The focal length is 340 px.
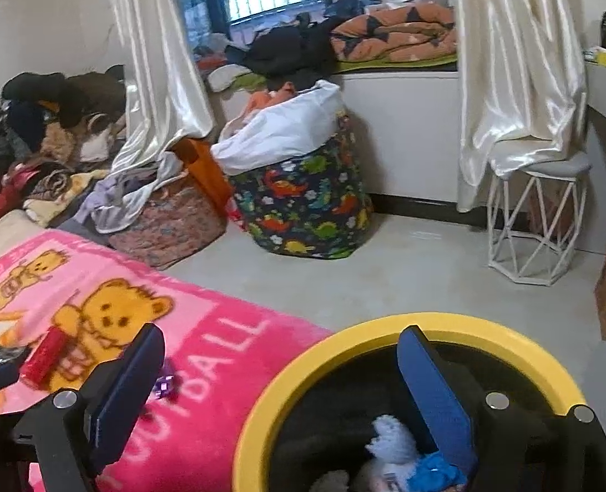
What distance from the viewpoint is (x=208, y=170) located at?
5.302ft

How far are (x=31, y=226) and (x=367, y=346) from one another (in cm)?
118.6

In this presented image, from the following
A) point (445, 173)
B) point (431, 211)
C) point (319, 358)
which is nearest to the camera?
point (319, 358)

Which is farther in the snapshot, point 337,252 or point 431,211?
point 431,211

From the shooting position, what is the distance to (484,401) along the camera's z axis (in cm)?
7.4

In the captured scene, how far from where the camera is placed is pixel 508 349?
0.25 m

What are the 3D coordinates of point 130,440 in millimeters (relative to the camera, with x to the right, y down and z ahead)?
(-152, 177, 241)

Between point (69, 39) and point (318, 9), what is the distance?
1.88m

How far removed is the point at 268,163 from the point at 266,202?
0.544ft

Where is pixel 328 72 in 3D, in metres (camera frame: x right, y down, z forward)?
(0.110, -0.698, 1.251)

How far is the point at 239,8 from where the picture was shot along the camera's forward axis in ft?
6.69

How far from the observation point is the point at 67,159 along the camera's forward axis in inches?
54.53

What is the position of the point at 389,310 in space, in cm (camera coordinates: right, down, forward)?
(27.1, 20.3, 103.2)

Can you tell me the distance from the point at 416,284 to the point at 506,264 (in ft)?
1.16

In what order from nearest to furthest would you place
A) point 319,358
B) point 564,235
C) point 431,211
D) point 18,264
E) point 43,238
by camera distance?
point 319,358 → point 18,264 → point 43,238 → point 564,235 → point 431,211

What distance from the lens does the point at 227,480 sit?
22.5 cm

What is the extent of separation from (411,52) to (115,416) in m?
1.34

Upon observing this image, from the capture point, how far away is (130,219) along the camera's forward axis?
1.26 meters

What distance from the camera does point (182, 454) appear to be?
23.5 cm

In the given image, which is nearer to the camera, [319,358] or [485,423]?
[485,423]

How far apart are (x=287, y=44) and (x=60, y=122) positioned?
1165 millimetres

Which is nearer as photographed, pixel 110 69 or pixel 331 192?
pixel 331 192

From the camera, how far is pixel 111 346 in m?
0.36
